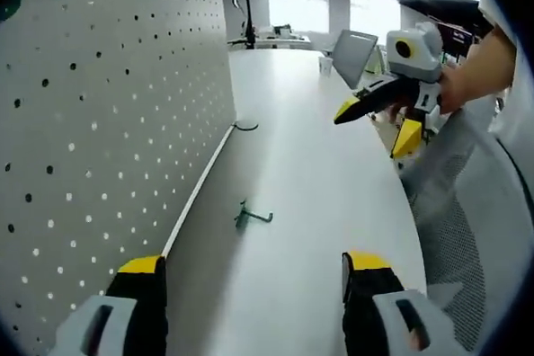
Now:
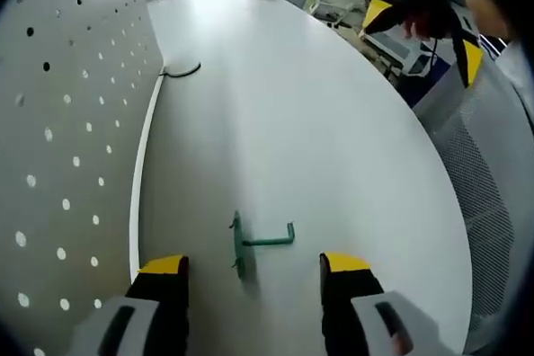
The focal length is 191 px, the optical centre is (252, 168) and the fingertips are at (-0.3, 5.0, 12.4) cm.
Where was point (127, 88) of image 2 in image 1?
[200, 121]
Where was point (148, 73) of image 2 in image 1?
[221, 117]
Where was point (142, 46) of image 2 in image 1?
[218, 90]
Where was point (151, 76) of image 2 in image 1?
[223, 122]
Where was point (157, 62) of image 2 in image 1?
[230, 112]
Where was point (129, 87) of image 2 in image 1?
[203, 122]
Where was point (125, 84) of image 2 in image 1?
[199, 117]
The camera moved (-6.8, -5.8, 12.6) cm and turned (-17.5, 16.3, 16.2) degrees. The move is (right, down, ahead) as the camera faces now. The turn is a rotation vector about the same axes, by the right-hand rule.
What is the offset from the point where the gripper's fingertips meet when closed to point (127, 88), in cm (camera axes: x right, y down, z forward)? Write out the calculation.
In image 1: (200, 121)
Lens distortion: too large to triangulate
Estimated depth ≈ 13.4 cm
Right of the camera ≈ -11.3 cm
Down from the camera ≈ -7.2 cm
From the fingertips = (right, down, depth) − fingertips = (-11.3, -7.2, 13.4) − (-0.3, 5.0, 12.4) = (-11.0, -12.2, 1.0) cm
Would the fingertips close on that exact spot? no
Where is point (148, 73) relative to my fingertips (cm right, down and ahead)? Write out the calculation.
In image 1: (221, 117)
Lens distortion: too large to triangulate
Estimated depth ≈ 18.2 cm
Right of the camera ≈ -12.3 cm
Down from the camera ≈ -11.3 cm
From the fingertips = (right, down, depth) − fingertips = (-12.3, -11.3, 18.2) − (-0.3, 5.0, 12.4) = (-12.0, -16.3, 5.8) cm
Would the fingertips close on that exact spot? no
